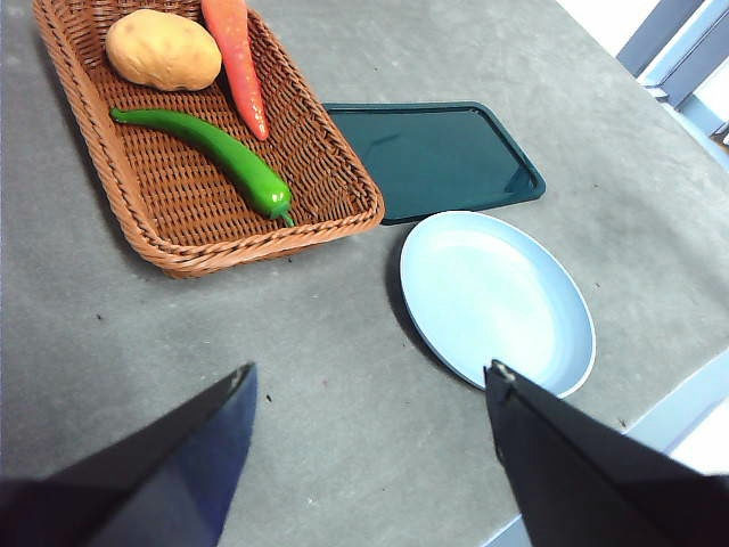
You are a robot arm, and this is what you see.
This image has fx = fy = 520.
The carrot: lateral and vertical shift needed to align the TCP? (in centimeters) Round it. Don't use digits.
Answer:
twelve centimetres to the left; nine centimetres up
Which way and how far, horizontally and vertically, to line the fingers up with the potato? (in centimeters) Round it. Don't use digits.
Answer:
seventeen centimetres to the left; nine centimetres up
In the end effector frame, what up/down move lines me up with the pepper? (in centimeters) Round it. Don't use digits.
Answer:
two centimetres up
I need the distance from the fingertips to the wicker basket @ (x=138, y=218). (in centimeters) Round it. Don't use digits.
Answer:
twenty-four centimetres
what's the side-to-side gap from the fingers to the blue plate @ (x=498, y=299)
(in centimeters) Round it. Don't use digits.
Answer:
twelve centimetres to the right
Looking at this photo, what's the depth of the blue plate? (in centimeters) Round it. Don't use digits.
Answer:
fifty centimetres
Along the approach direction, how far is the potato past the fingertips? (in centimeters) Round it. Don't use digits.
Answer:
thirty-five centimetres
